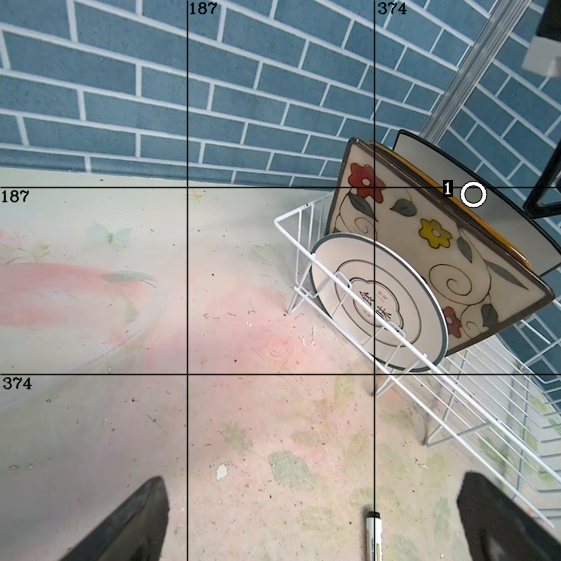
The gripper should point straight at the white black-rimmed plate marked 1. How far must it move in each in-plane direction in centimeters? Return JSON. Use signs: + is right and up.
{"right_cm": 17.4, "up_cm": 3.7}
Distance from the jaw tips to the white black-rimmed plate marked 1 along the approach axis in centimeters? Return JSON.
{"result_cm": 28.1}
